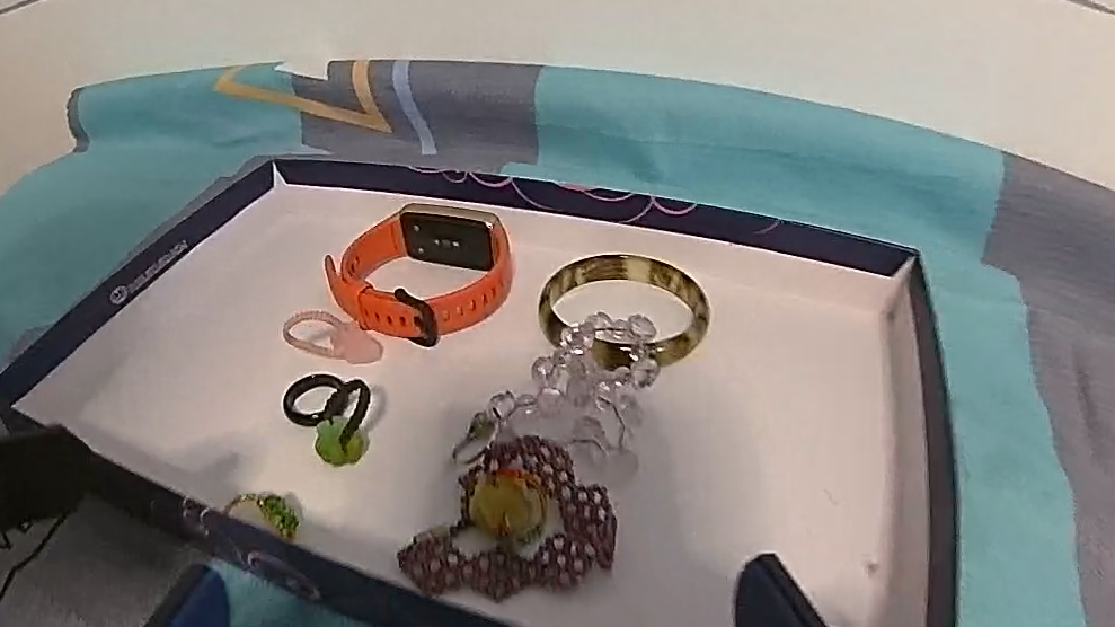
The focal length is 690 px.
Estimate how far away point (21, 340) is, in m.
0.282
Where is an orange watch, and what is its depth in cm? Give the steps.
Position in the image: (427, 233)
Endpoints: (355, 319), (502, 225)
Apparent span = sqrt((502 - 355)**2 + (319 - 225)**2) = 174 px
Physical span ~ 6.8 cm
Depth = focal length * physical span / apparent span = 690 * 6.8 / 174 = 27.0 cm
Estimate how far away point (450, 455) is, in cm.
20.8
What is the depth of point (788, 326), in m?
0.238
